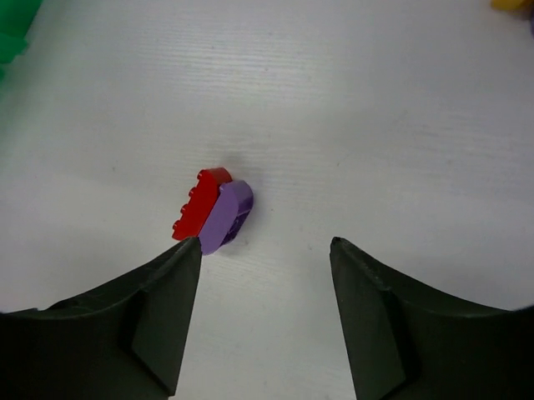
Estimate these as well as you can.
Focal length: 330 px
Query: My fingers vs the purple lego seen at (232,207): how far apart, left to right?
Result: 1 inch to the left
